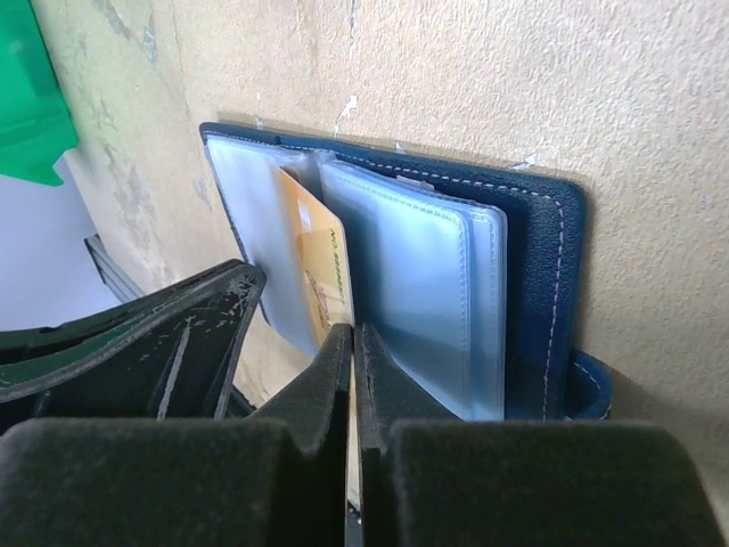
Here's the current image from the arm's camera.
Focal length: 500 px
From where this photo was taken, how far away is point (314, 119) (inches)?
Approximately 6.0 in
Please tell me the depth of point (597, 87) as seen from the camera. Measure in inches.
Approximately 3.4 in
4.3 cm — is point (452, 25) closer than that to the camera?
No
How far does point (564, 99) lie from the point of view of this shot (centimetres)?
Approximately 9.2 cm
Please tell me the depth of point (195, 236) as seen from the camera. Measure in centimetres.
Approximately 29.1 cm
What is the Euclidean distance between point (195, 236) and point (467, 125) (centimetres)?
Approximately 21.9 cm
